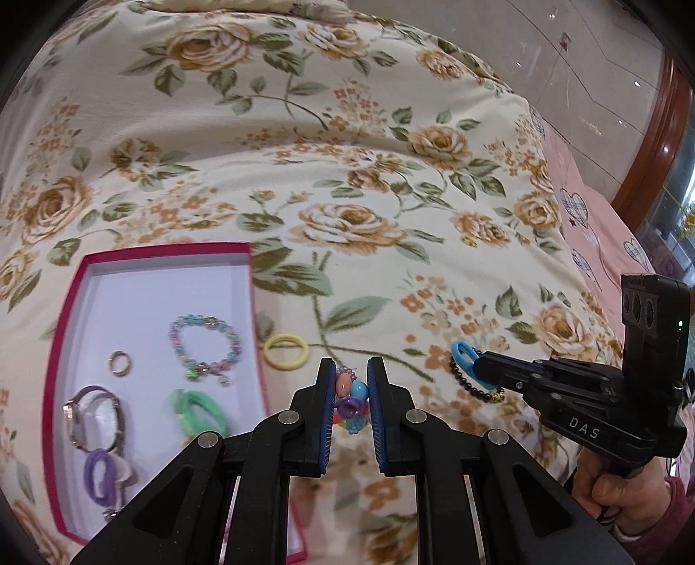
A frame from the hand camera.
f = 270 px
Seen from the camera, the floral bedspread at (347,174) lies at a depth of 17.9 in.
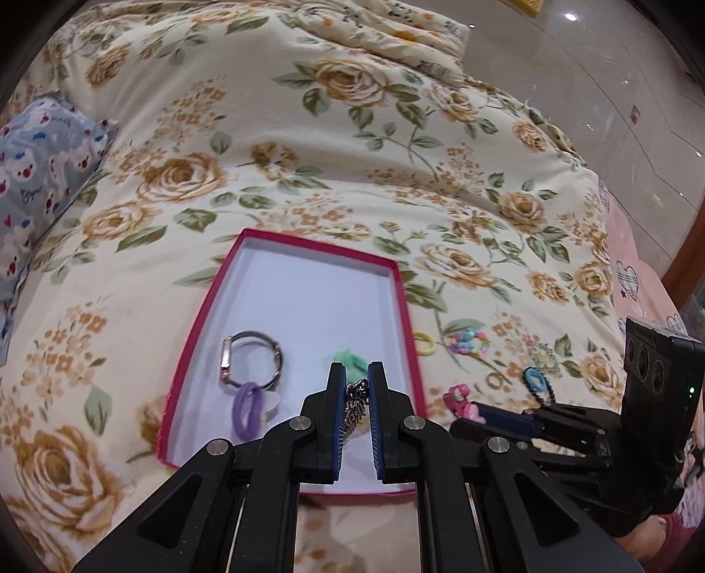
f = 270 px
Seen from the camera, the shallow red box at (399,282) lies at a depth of 13.4 in.
